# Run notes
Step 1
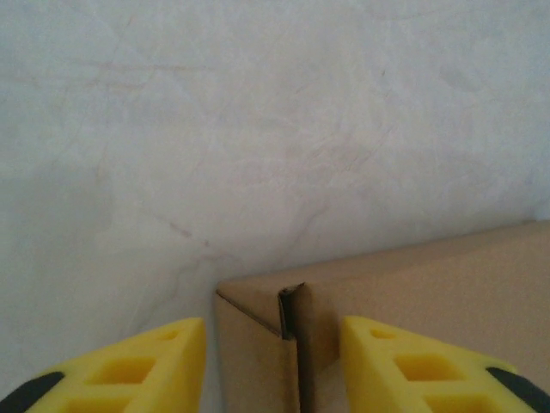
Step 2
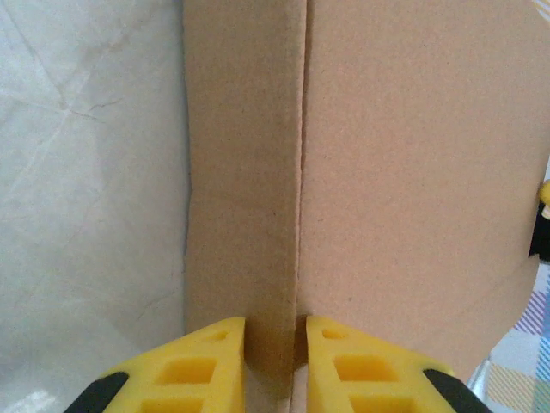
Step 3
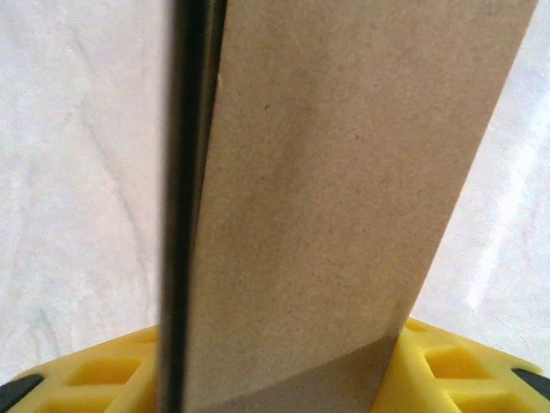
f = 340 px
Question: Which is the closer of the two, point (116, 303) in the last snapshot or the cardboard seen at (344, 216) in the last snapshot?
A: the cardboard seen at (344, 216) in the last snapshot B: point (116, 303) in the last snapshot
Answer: A

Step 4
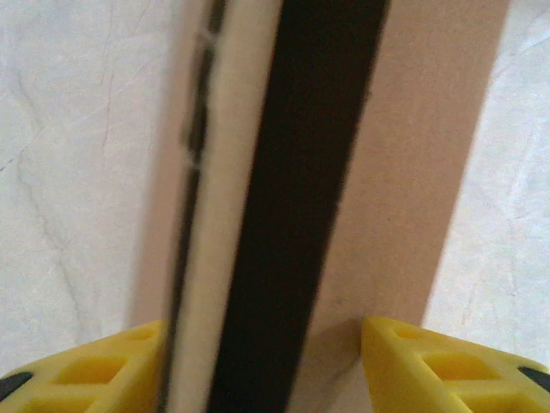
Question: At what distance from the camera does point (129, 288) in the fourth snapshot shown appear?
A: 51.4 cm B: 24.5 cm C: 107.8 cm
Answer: B

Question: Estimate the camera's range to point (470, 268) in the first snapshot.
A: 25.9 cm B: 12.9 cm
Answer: B

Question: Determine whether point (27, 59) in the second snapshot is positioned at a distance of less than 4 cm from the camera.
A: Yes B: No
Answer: B

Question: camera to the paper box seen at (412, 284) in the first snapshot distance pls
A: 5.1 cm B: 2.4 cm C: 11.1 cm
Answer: C

